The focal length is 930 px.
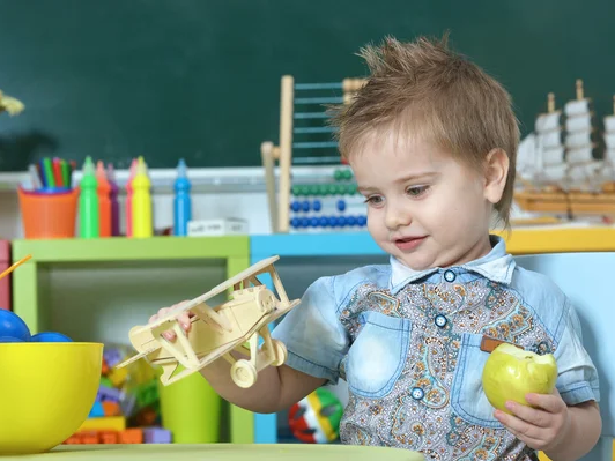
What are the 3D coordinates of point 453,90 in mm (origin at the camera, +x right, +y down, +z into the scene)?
(170, -163, 1079)

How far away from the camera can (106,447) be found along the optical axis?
0.72m

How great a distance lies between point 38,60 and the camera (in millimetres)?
2440

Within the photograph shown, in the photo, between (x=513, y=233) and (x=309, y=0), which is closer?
(x=513, y=233)

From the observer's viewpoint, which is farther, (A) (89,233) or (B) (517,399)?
(A) (89,233)

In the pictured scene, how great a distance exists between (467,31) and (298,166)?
577 mm

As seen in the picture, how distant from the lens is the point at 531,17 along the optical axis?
97.9 inches

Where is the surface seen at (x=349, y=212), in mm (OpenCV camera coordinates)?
(111, -49, 2439)

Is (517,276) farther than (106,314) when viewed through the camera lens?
No

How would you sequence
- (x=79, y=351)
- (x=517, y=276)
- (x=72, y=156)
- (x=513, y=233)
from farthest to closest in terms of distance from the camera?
(x=72, y=156) → (x=513, y=233) → (x=517, y=276) → (x=79, y=351)

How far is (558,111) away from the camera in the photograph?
236cm

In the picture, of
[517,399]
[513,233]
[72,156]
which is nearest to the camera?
[517,399]

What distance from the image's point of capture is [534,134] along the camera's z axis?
2426 millimetres

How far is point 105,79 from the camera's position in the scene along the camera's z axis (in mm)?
2442

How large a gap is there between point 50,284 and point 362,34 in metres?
1.05

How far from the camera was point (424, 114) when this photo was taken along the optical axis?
1050 mm

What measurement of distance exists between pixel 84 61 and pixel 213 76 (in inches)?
13.4

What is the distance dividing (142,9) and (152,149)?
0.38m

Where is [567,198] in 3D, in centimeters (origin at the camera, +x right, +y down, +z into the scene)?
(66, -8, 235)

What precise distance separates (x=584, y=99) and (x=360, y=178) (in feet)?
4.99

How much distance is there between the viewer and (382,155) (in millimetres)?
1027

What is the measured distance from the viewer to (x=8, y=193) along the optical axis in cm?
243

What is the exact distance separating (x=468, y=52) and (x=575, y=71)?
0.95 ft
